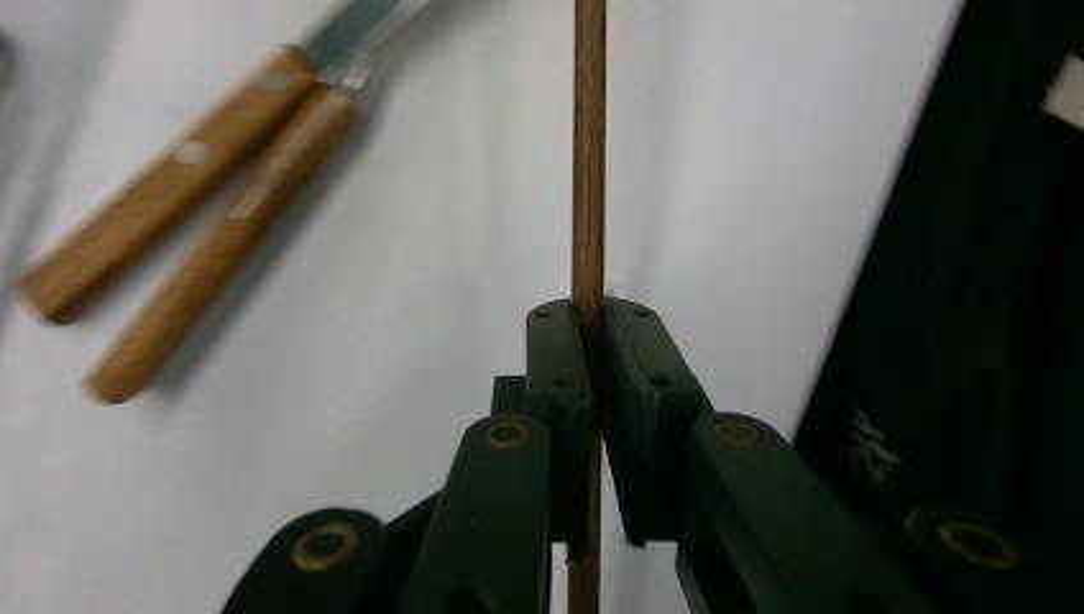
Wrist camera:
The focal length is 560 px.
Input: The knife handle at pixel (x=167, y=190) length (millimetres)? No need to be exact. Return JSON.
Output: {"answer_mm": 98}
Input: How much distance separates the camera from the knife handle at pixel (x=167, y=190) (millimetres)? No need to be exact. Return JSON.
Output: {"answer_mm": 144}
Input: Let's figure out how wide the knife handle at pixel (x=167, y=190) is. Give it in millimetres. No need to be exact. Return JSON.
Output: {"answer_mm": 15}
